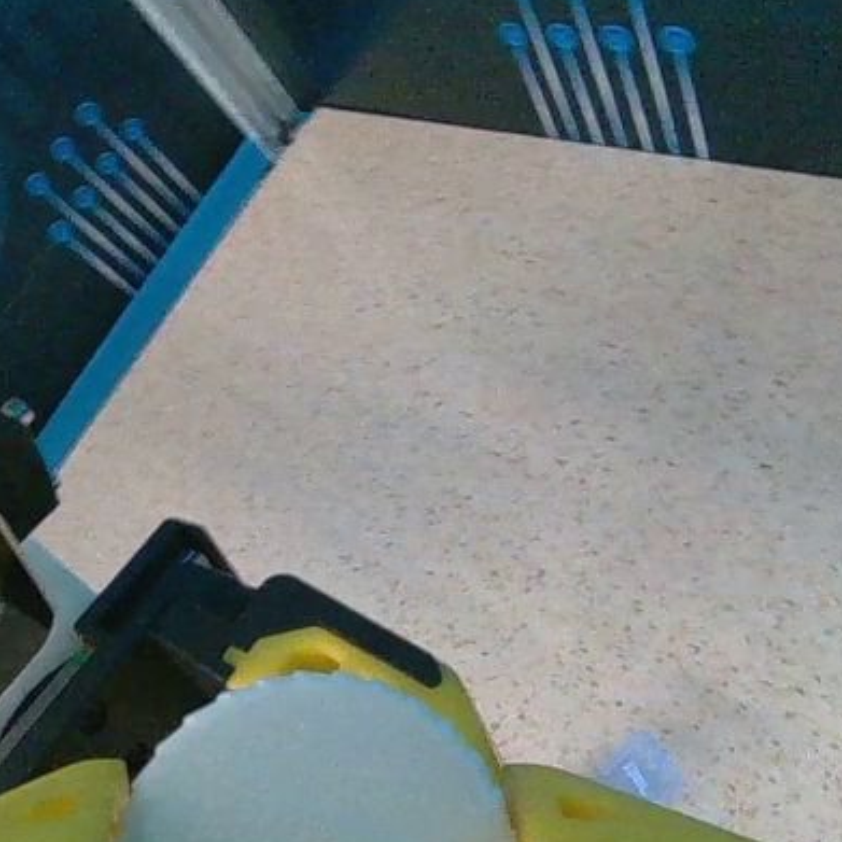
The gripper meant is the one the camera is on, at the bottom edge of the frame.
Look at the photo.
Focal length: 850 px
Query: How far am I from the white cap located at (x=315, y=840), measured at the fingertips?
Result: It measures 1.6 cm.
